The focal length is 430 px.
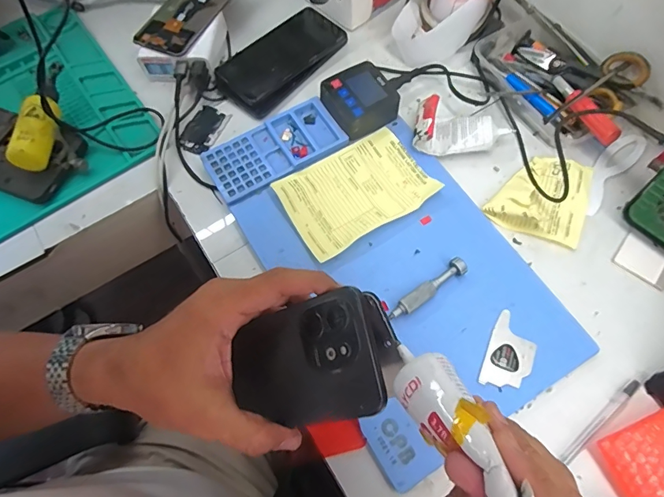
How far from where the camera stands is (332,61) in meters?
0.547

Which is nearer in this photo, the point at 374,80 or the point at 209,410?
the point at 209,410

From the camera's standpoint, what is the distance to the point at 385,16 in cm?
57.8

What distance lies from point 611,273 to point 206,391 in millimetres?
395

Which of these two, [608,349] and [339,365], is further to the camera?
[608,349]

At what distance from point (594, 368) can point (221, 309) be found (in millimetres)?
340

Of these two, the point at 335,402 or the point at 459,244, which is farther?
the point at 459,244

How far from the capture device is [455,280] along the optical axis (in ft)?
1.379

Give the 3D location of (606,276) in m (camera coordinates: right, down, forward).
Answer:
(0.271, 0.028, 0.428)

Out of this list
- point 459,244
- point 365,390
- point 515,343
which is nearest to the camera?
point 365,390

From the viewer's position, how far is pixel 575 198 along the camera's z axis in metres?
0.460

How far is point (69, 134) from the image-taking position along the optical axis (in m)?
0.471

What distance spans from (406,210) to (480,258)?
8.7 cm

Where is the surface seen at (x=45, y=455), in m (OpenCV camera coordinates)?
(-0.309, 0.224, 0.468)

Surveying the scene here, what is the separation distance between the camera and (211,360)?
0.262m

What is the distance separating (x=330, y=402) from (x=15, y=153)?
40.8 cm

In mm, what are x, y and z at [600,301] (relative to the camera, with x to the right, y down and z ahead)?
(259, 51, 418)

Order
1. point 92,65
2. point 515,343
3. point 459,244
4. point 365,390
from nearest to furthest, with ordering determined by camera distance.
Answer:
point 365,390, point 515,343, point 459,244, point 92,65

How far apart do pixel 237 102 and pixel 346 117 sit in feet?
0.449

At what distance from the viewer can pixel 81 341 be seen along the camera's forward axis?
0.301 metres

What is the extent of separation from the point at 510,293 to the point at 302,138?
0.891 feet

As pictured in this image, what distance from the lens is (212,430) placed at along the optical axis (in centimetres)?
26.1

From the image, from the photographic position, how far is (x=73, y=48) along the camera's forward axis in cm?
54.7
